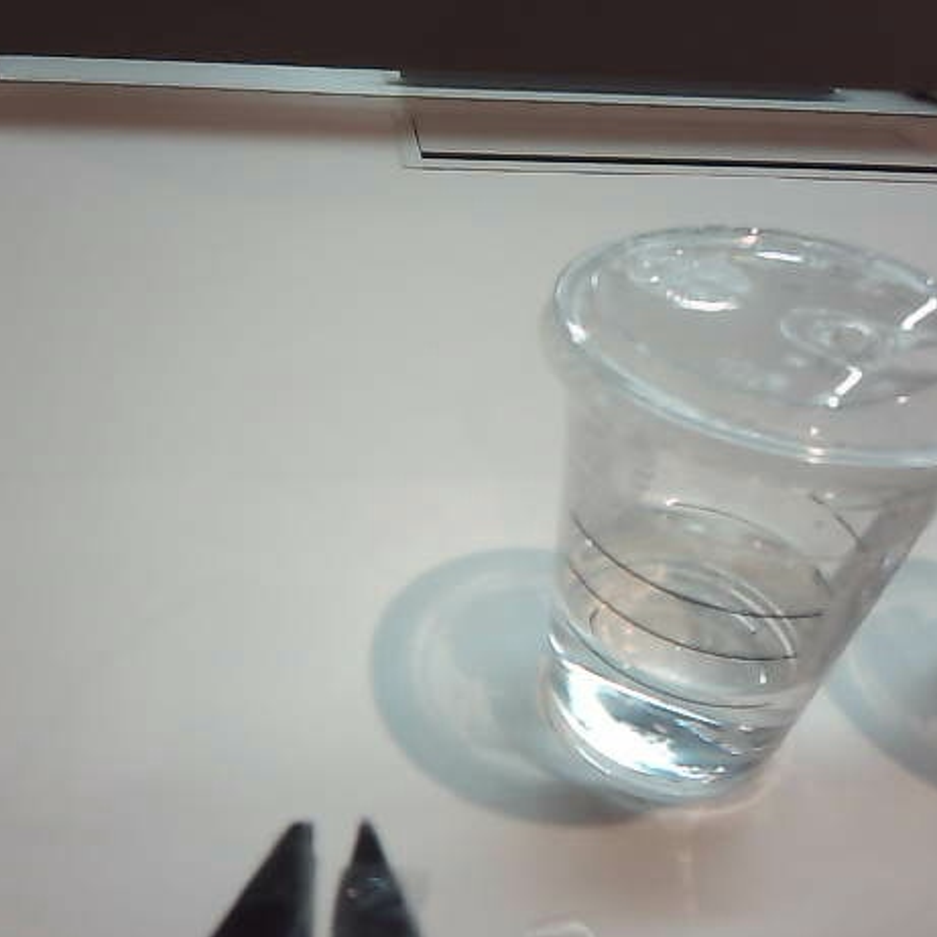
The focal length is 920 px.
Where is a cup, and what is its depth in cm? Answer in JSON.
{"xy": [783, 397], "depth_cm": 17.3}
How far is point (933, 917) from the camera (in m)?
0.222
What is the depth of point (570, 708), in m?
0.245
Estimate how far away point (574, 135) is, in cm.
67.6
